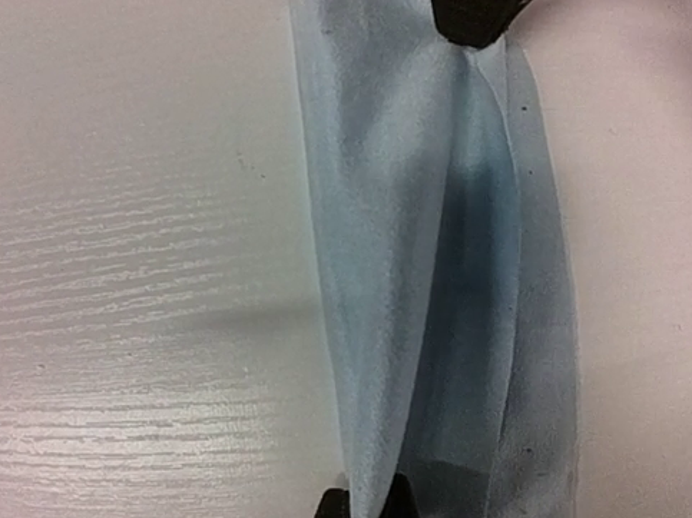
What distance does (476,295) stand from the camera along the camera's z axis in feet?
0.354

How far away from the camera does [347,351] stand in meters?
0.103

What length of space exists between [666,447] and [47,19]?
8.27 inches

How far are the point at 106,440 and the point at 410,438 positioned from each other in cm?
6.7

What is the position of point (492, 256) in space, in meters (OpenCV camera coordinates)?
(0.034, 0.000, 0.110)

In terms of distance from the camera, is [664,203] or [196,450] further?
[664,203]

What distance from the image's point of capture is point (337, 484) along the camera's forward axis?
0.097m

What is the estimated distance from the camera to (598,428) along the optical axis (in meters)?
0.105

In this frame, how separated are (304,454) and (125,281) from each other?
2.14 inches

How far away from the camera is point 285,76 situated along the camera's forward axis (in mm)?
115

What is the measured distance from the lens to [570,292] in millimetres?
111

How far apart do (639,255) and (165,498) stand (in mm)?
130

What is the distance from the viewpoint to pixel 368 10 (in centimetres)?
12.1

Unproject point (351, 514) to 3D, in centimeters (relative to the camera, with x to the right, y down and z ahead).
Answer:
(0.1, 4.8, 8.3)

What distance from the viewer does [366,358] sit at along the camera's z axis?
0.102m

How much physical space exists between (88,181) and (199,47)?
0.144ft

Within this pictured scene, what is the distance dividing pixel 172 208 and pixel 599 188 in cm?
10.7

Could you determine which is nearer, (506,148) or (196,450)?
(196,450)

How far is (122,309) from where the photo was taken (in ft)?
0.331

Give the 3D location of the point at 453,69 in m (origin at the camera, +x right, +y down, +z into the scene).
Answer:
(0.028, -0.049, 0.119)
